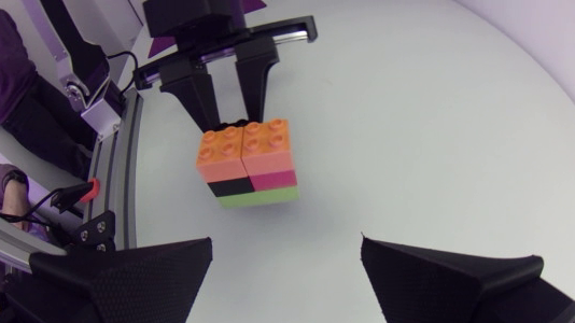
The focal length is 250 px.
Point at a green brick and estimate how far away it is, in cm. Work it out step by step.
Pixel: (285, 194)
Endpoints: (220, 203), (297, 192)
Span in pixels = √((297 − 220)² + (203 − 192)²) = 78 px
Actual span ≈ 6.0 cm
Depth = focal length × actual span ÷ span in pixels = 250 × 6.0 ÷ 78 = 19.2 cm
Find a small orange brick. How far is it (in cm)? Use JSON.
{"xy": [267, 151], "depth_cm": 15.0}
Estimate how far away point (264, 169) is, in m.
0.159
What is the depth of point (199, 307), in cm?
21.2
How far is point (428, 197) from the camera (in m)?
0.224
